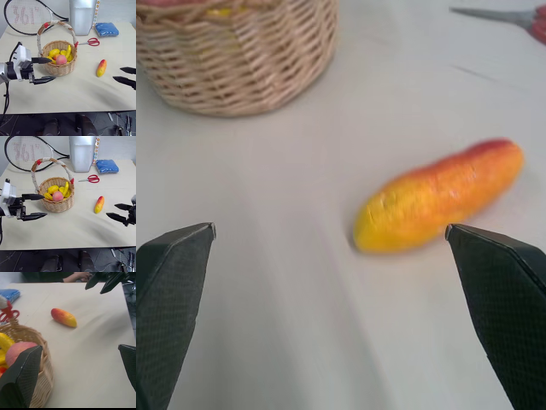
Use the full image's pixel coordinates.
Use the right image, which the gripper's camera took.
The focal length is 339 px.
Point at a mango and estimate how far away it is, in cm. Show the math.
Position in the image: (439, 195)
Edges: (354, 242), (519, 148)
Size in pixels = √((519 − 354)² + (242 − 148)²) = 190 px
Physical size ≈ 11.9 cm
Depth = focal length × physical size ÷ size in pixels = 339 × 11.9 ÷ 190 = 21.2 cm
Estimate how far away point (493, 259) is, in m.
0.078
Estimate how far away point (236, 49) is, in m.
0.258
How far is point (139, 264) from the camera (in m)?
0.068
